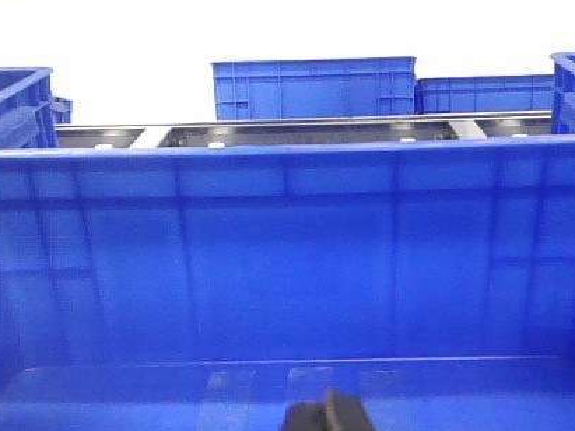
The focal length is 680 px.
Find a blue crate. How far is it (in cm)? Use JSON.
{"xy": [318, 88], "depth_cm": 130.5}
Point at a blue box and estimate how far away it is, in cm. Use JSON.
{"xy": [102, 323], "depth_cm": 46.9}
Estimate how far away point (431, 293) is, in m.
0.456
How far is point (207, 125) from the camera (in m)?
1.033
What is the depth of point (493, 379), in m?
0.454
